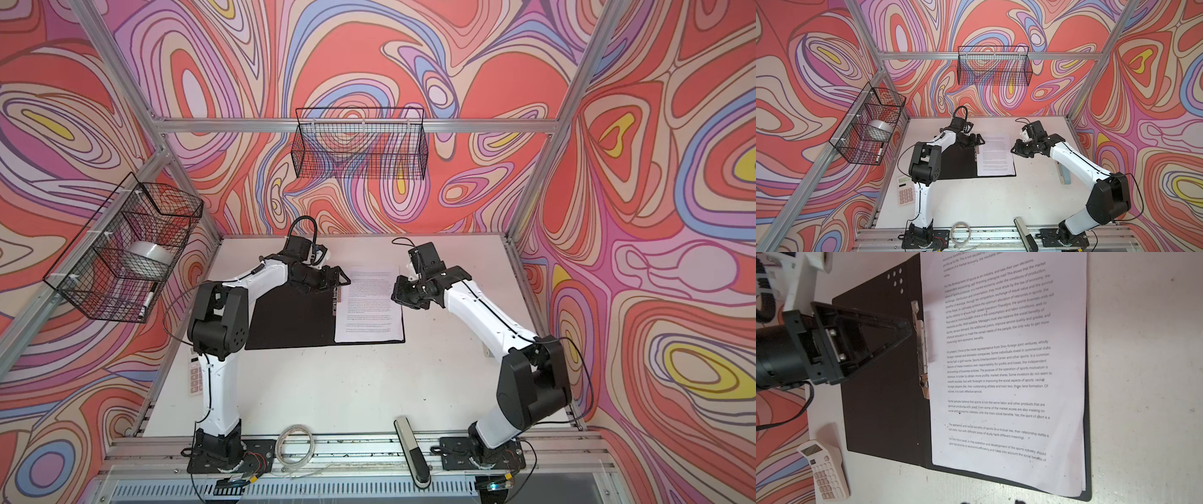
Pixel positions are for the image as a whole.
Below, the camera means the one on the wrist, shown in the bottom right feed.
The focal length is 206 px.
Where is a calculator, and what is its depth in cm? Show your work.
Position in the image: (826, 470)
Edge pixels: (813, 439), (844, 499)
Apparent size = sqrt((844 - 813)^2 + (499 - 439)^2) = 68 px
Physical size ≈ 14.2 cm
Distance from the camera = focal length * physical size / apparent size = 206 * 14.2 / 68 = 43.0 cm
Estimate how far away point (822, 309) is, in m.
0.19
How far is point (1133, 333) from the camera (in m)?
0.19
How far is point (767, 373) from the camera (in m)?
0.21
